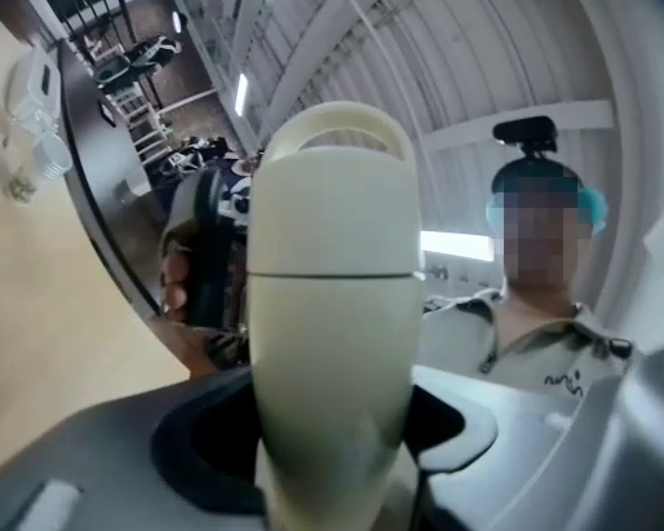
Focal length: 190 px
Question: Give a pixel on any cup, and its distance along the optical axis in metres. (Use "n/a" if it's out of view.)
Answer: x=330, y=377, 0.05 metres

Question: Camera-wise, point x=469, y=124 or point x=309, y=304, which is closer?
Answer: Pretty sure it's point x=309, y=304.

